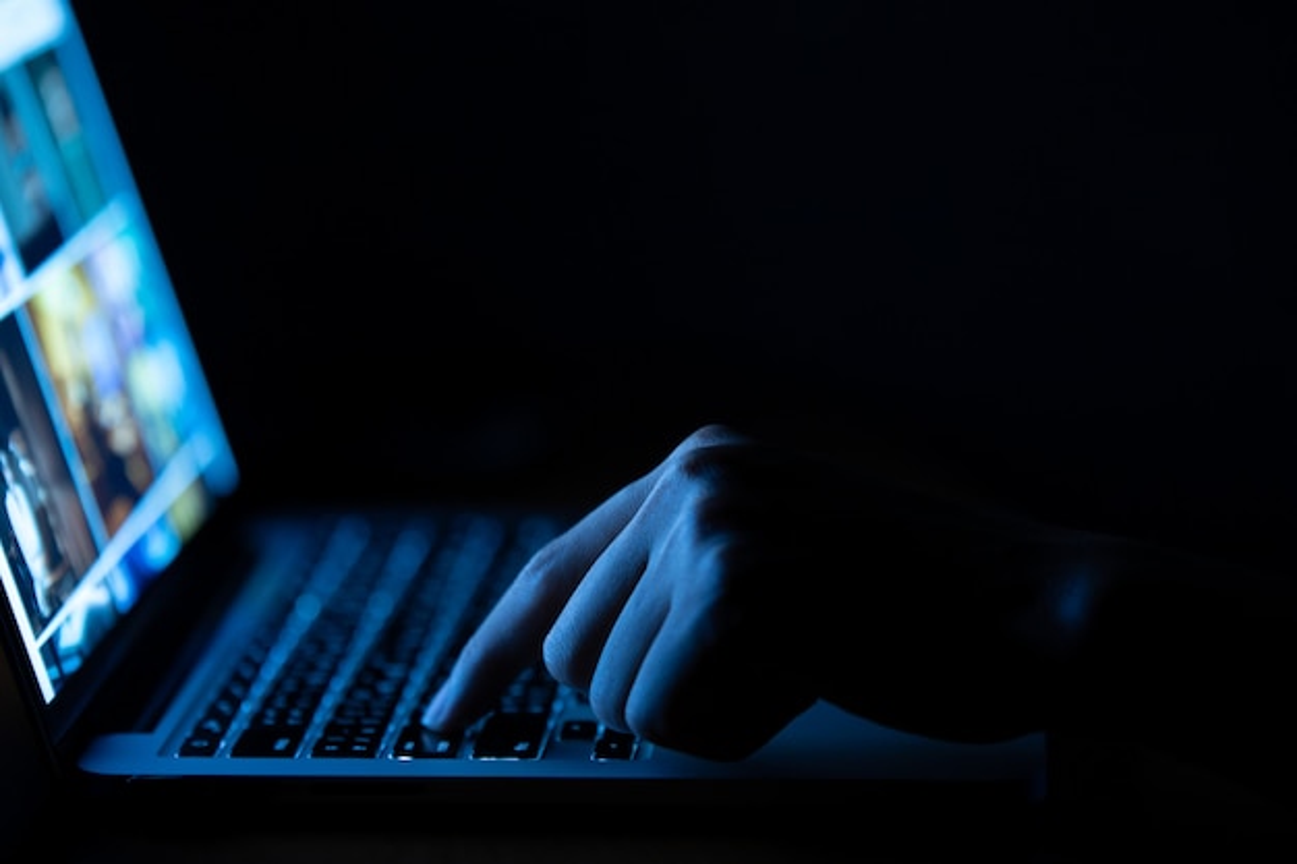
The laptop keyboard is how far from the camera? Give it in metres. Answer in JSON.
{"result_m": 0.563}
